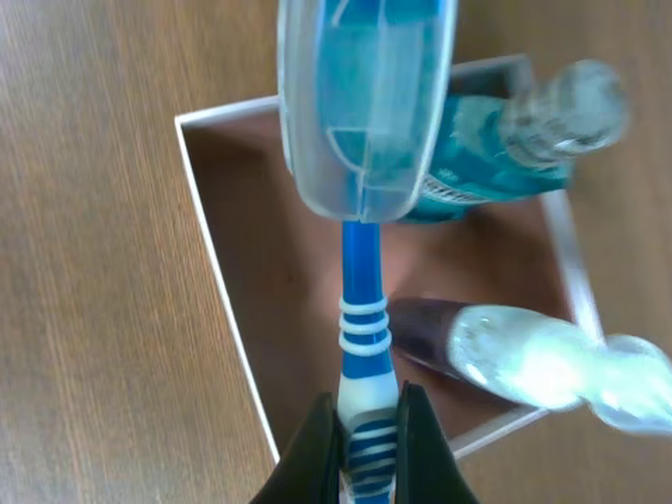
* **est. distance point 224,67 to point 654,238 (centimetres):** 39.0
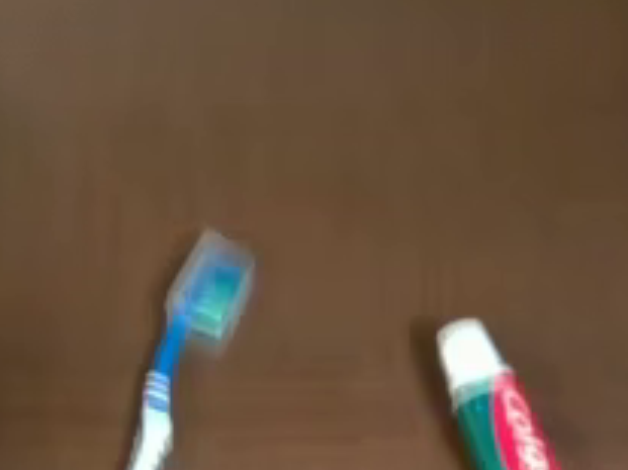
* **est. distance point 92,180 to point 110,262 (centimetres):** 4.4
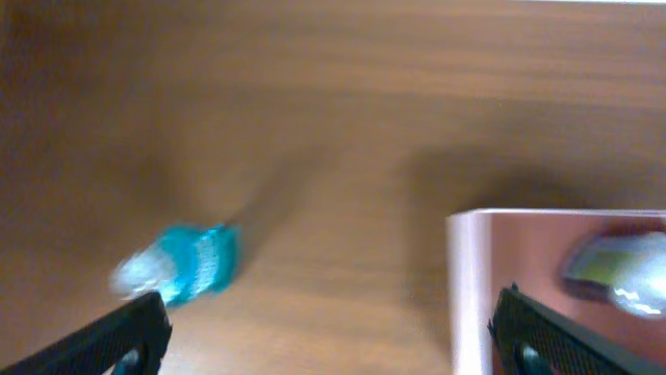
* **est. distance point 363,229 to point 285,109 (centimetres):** 19.5
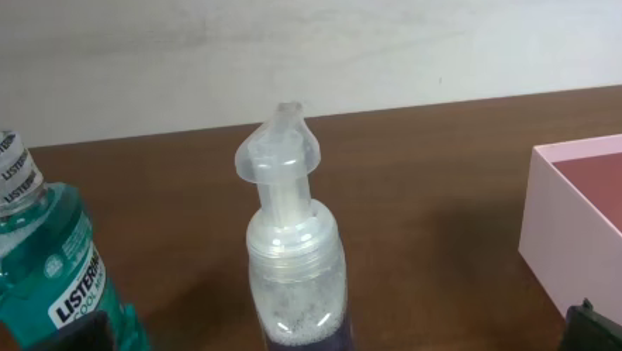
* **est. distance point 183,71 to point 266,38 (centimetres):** 11.9
